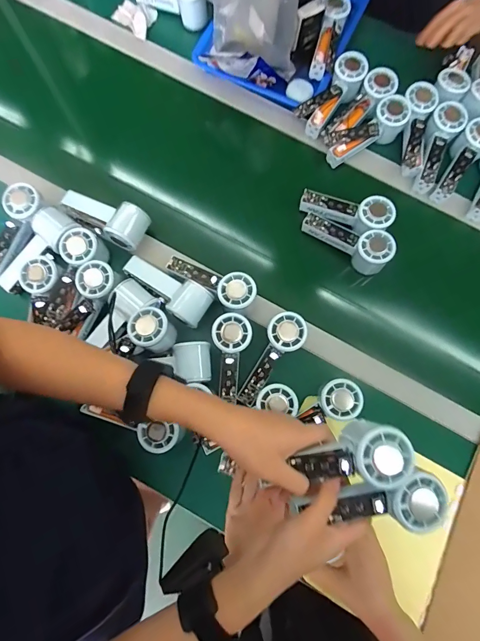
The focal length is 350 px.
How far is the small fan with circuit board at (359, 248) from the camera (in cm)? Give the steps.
Edge pixels: (301, 228), (396, 251)
True span ≈ 16.5 cm
Span in pixels = √((396 - 301)² + (251 - 228)²) = 98 px
Depth = focal length × true span / span in pixels = 350 × 16.5 / 98 = 58.9 cm
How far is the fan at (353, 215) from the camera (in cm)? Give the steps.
Edge pixels: (299, 208), (396, 217)
True span ≈ 16.5 cm
Span in pixels = √((396 - 299)² + (217 - 208)²) = 97 px
Depth = focal length × true span / span in pixels = 350 × 16.5 / 97 = 59.5 cm
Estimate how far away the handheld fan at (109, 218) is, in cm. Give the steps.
Edge pixels: (65, 192), (144, 235)
True span ≈ 14.8 cm
Span in pixels = √((144 - 65)² + (235 - 192)²) = 90 px
Depth = focal length × true span / span in pixels = 350 × 14.8 / 90 = 57.6 cm
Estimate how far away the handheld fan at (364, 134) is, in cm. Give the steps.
Edge pixels: (330, 167), (408, 102)
True span ≈ 18.3 cm
Span in pixels = √((408 - 330)² + (167 - 102)²) = 102 px
Depth = focal length × true span / span in pixels = 350 × 18.3 / 102 = 62.8 cm
